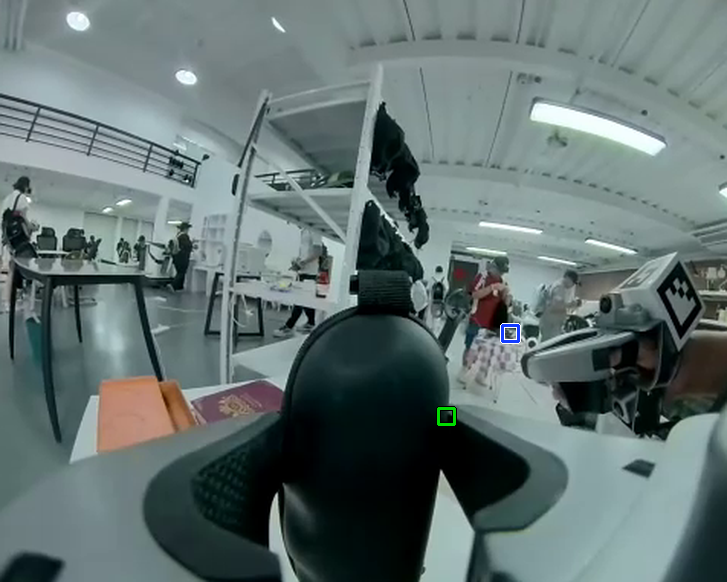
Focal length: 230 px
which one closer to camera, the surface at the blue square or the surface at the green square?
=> The surface at the green square
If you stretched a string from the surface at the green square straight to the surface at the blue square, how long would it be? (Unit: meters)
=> 2.88 metres
